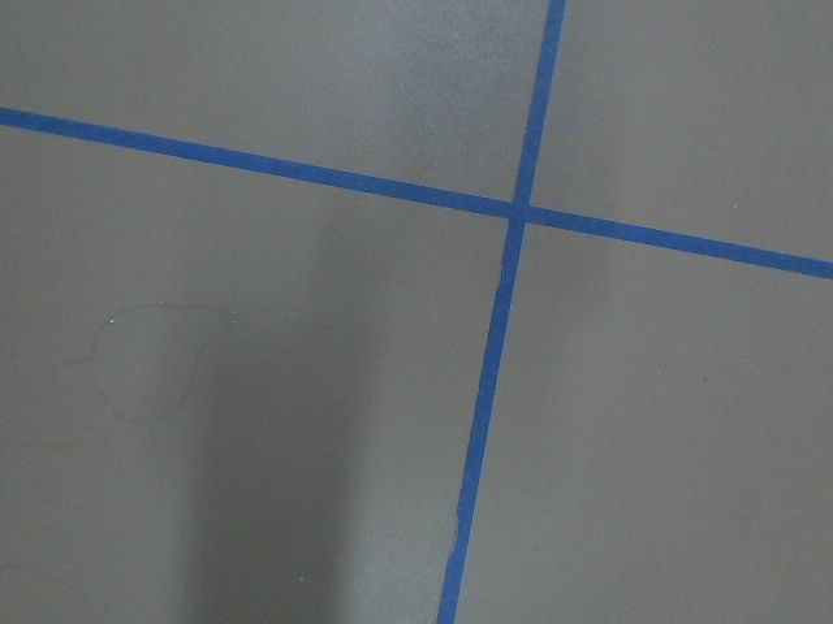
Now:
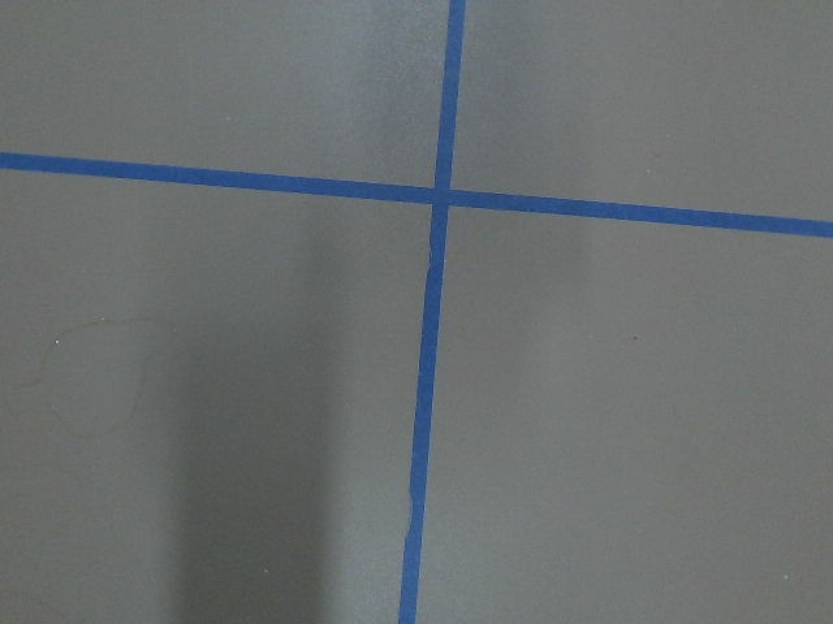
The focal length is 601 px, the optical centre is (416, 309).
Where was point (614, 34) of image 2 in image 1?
[714, 62]
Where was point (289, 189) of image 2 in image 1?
[363, 188]
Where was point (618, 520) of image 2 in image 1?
[669, 565]
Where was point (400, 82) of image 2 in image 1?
[488, 89]
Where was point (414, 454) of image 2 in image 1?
[465, 475]
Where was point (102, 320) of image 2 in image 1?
[158, 304]
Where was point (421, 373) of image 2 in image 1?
[479, 392]
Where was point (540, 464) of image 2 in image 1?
[594, 499]
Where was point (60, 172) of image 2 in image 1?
[131, 147]
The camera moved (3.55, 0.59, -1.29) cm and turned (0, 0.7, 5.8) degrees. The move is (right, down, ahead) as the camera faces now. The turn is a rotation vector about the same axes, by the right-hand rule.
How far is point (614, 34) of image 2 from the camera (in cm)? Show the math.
Same point in image 1: (714, 62)
Lens distortion: small
With the camera's turn undone = (714, 62) rotated by (0, -0.7, -5.8) degrees = (679, 35)
Parallax in x = 679 - 614 = 65 px
Pixels from centre = 679 - 416 = 263 px
Depth = (focal length * move right - pixels from centre * move ahead) / parallax = (601 * 3.55 - 263 * (-1.29)) / 65 = (2133.55 - (-339.27)) / 65 = 2472.82 / 65 = 38.0 cm
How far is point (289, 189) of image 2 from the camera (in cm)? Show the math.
Same point in image 1: (363, 188)
Lens distortion: small
With the camera's turn undone = (363, 188) rotated by (0, -0.7, -5.8) degrees = (344, 194)
Parallax in x = 344 - 289 = 55 px
Pixels from centre = 344 - 416 = -72 px
Depth = (focal length * move right - pixels from centre * move ahead) / parallax = (601 * 3.55 - (-72) * (-1.29)) / 55 = (2133.55 - 92.88) / 55 = 2040.67 / 55 = 37.1 cm
